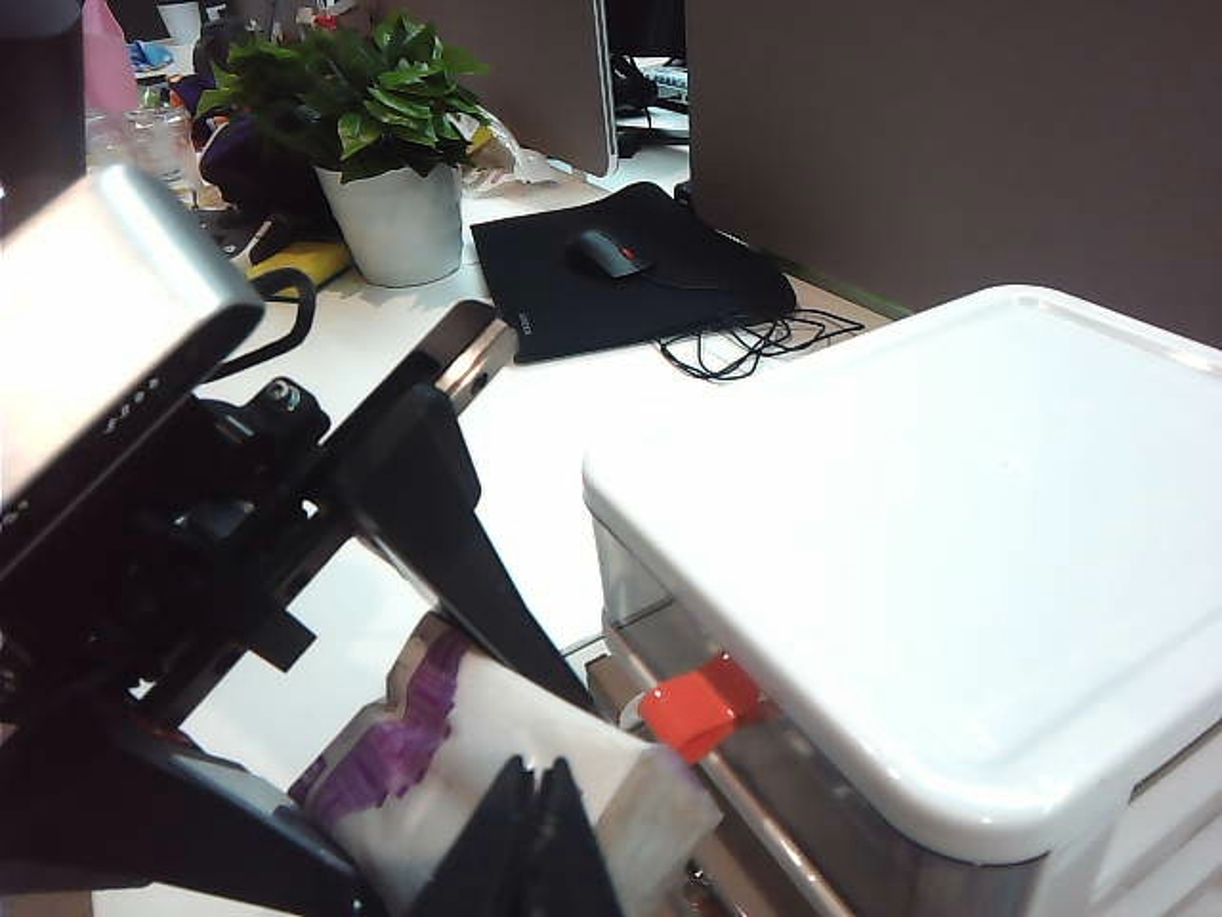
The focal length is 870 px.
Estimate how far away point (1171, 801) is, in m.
0.176
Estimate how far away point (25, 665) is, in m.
0.159
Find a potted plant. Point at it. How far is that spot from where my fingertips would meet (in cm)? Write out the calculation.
Where the fingertips would meet: pixel (540, 793), depth: about 9.6 cm
Potted plant: pixel (367, 106), depth: about 82.1 cm
Ahead = object depth - fingertip depth = 82.1 - 9.6 = 72.5 cm
Right of the fingertips: about -23.0 cm
Down from the fingertips: about -36.6 cm
Distance = sqrt(ahead^2 + right^2 + down^2) = sqrt(72.5^2 + (-23.0)^2 + (-36.6)^2) = 84.4 cm
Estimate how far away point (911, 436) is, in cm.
21.0
